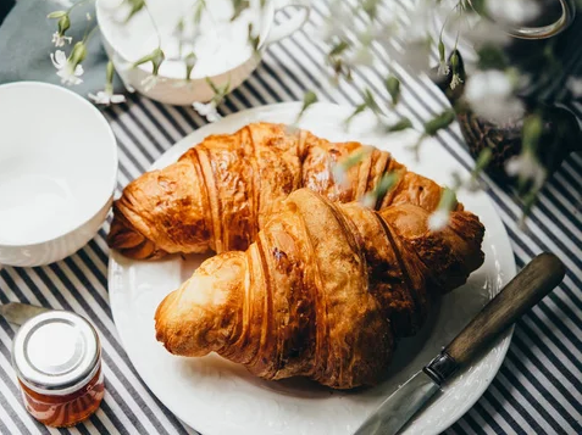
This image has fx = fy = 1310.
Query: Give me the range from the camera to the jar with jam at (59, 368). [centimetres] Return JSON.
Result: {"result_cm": 61}
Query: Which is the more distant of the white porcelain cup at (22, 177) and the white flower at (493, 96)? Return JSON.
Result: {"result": "white porcelain cup"}
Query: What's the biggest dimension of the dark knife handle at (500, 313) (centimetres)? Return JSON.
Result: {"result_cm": 8}
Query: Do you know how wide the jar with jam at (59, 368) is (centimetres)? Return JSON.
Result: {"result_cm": 4}
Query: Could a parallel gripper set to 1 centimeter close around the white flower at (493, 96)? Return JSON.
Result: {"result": false}
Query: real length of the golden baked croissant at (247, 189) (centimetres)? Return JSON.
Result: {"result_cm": 16}
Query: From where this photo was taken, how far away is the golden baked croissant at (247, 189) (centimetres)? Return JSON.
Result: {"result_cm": 64}
